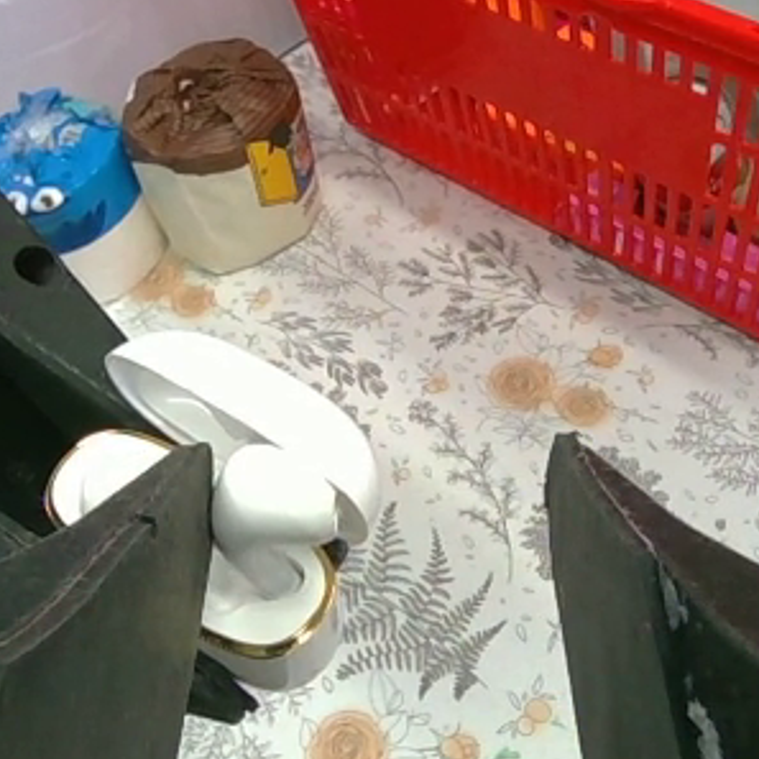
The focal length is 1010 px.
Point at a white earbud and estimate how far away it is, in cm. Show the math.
Position in the image: (272, 499)
Opposite edges: (232, 564), (305, 465)
Size in pixels = sqrt((305 - 232)**2 + (564 - 465)**2) = 123 px
Physical size ~ 1.9 cm
Depth = focal length * physical size / size in pixels = 1010 * 1.9 / 123 = 15.6 cm
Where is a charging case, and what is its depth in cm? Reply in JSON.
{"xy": [198, 389], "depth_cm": 15.9}
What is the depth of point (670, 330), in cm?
62.9
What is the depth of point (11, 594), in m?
0.090
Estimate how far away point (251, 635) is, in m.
0.150
